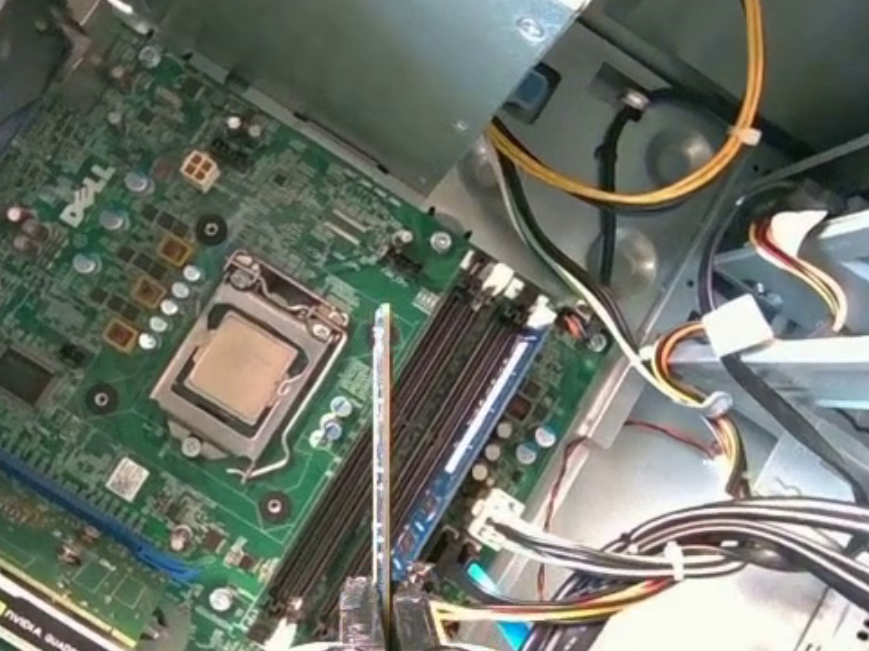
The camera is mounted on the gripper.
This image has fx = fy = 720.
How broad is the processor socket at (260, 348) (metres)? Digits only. 0.049
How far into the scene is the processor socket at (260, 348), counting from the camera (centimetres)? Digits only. 26.6
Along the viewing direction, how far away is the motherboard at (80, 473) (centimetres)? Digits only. 26.4
